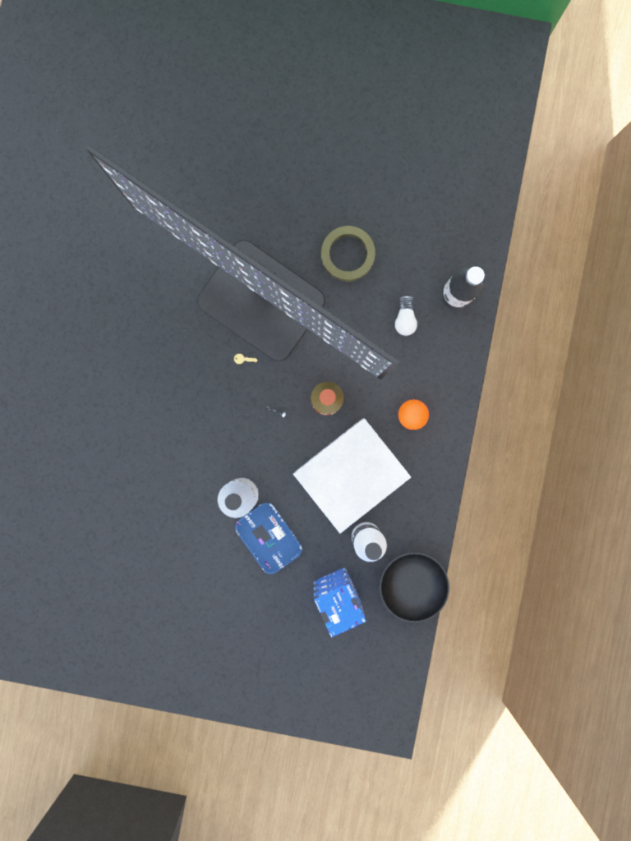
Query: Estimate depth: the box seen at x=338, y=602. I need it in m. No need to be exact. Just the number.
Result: 1.6
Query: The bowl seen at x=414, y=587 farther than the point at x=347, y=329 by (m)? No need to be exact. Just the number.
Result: 0.5
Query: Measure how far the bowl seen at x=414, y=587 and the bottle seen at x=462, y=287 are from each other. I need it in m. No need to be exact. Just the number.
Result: 0.6
